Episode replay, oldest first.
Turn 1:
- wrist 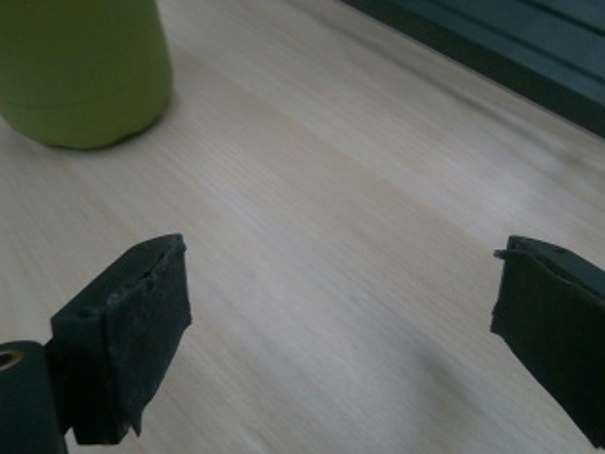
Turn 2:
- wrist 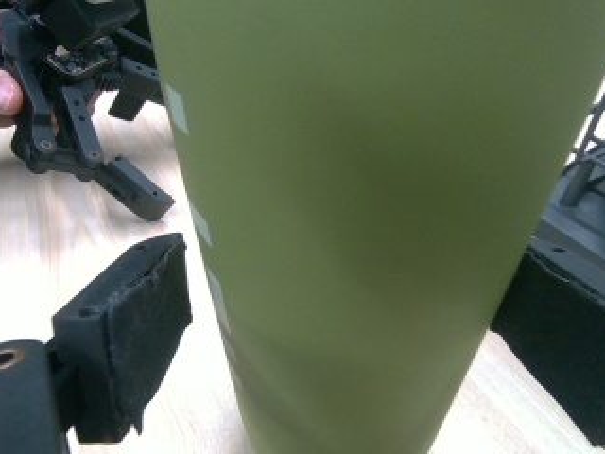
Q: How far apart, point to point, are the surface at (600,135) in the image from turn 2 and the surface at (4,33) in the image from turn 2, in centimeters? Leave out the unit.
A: 40.3
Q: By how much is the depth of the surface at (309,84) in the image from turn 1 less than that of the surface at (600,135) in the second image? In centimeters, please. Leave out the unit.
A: 12.7
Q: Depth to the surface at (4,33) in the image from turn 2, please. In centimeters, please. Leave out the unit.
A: 20.6
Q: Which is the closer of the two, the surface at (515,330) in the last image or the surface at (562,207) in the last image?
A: surface at (515,330) in the last image
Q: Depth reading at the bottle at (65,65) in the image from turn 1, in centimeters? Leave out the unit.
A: 13.4
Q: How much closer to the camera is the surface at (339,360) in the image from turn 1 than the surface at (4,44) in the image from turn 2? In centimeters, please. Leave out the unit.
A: 8.2
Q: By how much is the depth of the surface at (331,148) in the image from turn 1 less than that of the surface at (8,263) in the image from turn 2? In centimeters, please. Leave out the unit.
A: 4.5
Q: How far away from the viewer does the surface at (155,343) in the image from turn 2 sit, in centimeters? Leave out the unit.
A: 7.9
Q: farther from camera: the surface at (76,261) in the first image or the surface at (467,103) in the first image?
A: surface at (467,103) in the first image
